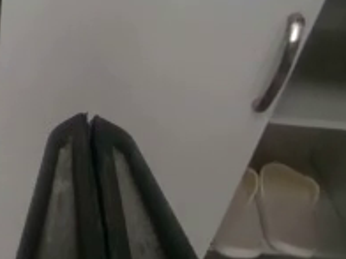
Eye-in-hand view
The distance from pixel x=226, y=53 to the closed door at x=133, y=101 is 9.1 cm.
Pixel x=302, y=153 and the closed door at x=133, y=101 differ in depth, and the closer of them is the closed door at x=133, y=101.
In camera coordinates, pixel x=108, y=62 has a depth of 50.7 cm.
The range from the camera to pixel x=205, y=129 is 58.3 cm.
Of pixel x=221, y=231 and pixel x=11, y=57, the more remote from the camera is pixel x=221, y=231.
